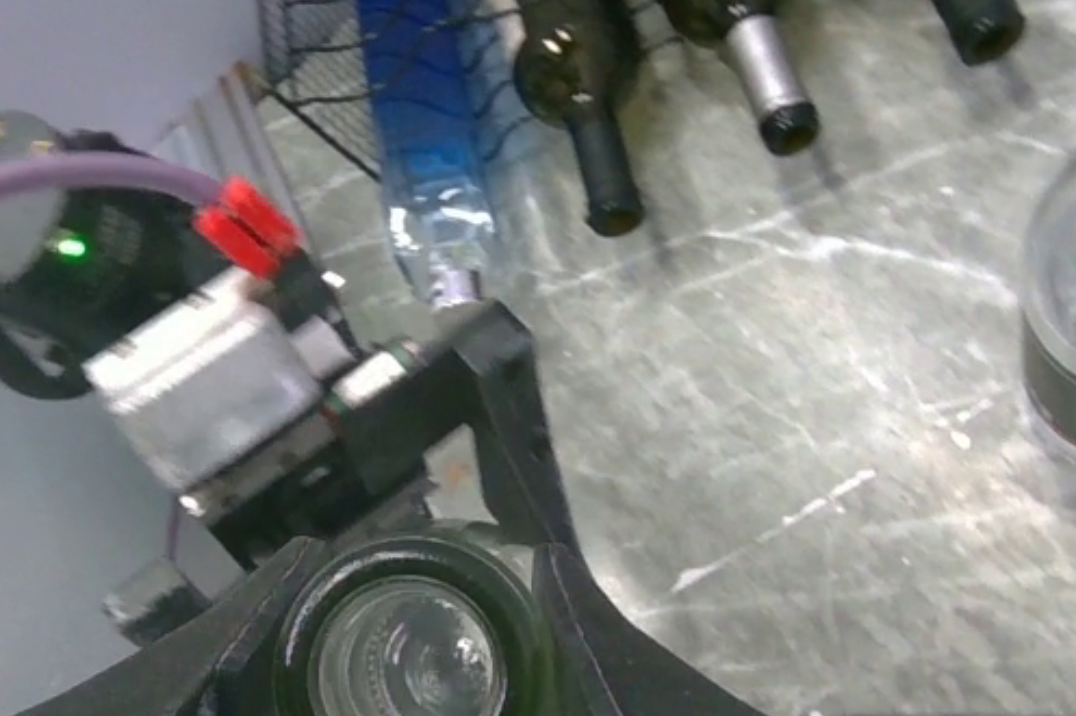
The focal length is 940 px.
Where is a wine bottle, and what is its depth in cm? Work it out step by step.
Location: (578, 55)
Endpoints: (516, 89), (641, 54)
Apparent size = √((641 − 516)² + (89 − 54)²) = 130 px
Real size ≈ 7.2 cm
Distance = focal length × real size / apparent size = 940 × 7.2 / 130 = 52.1 cm
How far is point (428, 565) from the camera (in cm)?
10.4
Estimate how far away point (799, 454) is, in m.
0.464
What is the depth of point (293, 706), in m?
0.106
